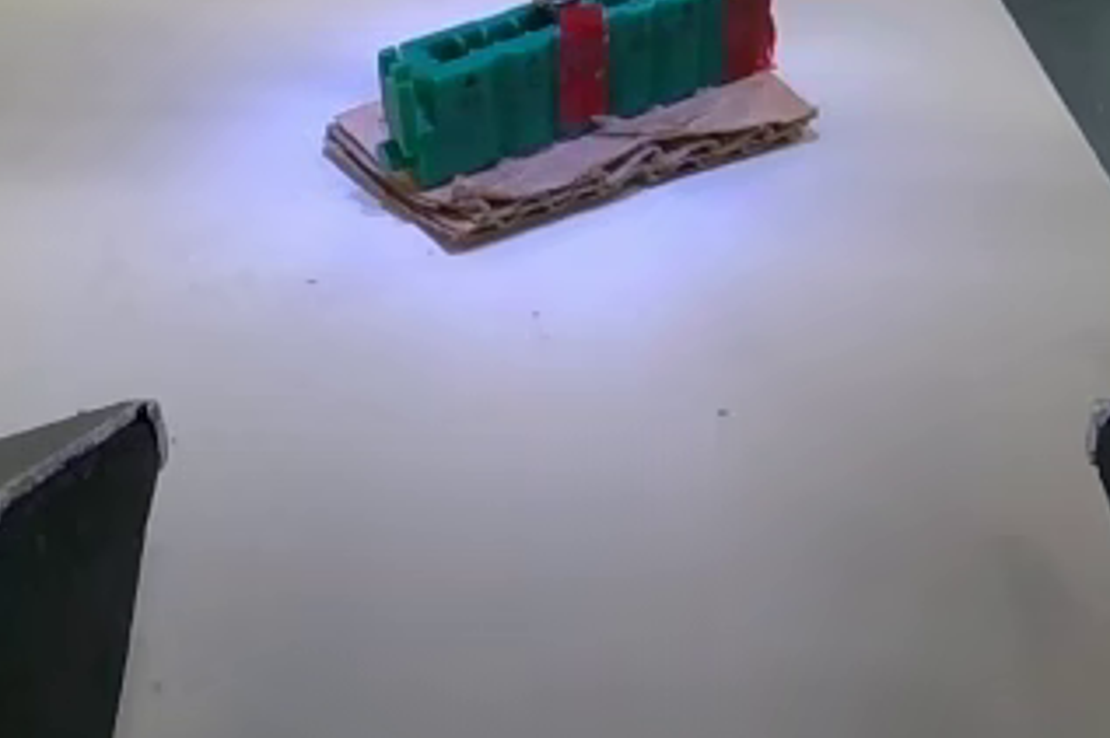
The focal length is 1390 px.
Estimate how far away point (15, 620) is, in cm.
7.6
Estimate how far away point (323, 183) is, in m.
0.160
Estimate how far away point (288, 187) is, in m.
0.158
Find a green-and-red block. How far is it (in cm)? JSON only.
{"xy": [491, 89], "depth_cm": 15.4}
